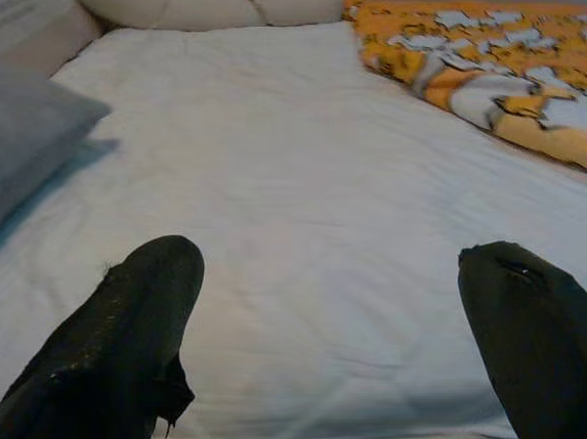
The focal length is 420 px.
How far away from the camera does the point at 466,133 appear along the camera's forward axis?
0.609m

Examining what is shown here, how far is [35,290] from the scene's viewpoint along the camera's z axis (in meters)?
0.368

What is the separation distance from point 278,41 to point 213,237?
28.33 inches

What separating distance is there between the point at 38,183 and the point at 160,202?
131 mm

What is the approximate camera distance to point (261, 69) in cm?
84.1

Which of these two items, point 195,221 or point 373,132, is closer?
point 195,221

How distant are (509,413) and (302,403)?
27.8 cm

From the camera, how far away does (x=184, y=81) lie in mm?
776

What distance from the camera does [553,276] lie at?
0.073m

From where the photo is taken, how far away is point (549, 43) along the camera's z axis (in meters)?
0.961

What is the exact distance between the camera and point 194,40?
98.8 cm

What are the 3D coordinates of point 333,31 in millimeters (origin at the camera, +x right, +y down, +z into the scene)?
(101, -477, 1063)

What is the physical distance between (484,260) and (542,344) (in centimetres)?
2.4

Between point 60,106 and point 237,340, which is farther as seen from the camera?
point 60,106

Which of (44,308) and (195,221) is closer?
(44,308)

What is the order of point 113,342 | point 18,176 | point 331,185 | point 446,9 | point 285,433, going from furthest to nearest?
point 446,9 → point 331,185 → point 18,176 → point 285,433 → point 113,342

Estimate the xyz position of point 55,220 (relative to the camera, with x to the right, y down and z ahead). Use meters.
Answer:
(-0.246, 0.001, 0.431)

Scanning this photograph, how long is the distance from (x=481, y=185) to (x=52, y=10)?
2.910 feet

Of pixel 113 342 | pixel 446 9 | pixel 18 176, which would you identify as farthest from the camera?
pixel 446 9

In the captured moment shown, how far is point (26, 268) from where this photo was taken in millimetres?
385

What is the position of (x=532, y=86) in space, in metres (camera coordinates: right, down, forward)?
(0.365, -0.204, 0.638)

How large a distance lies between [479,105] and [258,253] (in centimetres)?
43.5

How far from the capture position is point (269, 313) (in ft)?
1.170
